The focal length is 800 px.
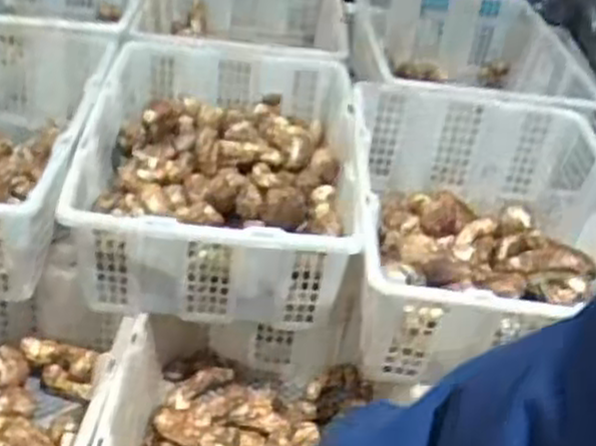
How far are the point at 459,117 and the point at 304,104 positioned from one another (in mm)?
262

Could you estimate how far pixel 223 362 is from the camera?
1.129m

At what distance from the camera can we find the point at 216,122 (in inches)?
42.13

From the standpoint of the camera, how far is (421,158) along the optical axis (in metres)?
1.295

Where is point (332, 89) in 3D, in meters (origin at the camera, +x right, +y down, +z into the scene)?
(0.058, -0.229, 1.367)

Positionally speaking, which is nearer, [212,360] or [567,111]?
[212,360]

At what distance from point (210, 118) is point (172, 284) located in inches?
9.84

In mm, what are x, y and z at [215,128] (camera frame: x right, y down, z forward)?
(-110, -126, 1059)

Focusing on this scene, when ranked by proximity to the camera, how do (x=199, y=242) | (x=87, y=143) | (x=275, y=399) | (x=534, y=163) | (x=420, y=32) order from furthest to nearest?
(x=420, y=32) → (x=534, y=163) → (x=275, y=399) → (x=87, y=143) → (x=199, y=242)

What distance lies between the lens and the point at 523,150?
123.4 cm

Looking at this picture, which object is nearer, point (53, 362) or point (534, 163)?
point (53, 362)

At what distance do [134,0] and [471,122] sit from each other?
0.793m

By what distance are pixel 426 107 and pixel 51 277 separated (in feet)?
2.030

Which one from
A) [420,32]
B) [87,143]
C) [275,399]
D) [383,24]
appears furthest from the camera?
[383,24]

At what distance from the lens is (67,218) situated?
0.857 meters

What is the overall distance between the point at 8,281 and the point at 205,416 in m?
0.293

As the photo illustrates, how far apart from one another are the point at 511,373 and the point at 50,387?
0.841 m

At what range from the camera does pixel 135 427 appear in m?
0.916

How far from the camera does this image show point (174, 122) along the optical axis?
113.4 centimetres

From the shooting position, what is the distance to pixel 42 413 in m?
1.018

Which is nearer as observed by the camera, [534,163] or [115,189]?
[115,189]

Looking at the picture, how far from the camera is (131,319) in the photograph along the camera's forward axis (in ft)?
3.142

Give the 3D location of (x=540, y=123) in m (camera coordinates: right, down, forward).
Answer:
(0.368, -0.151, 1.228)
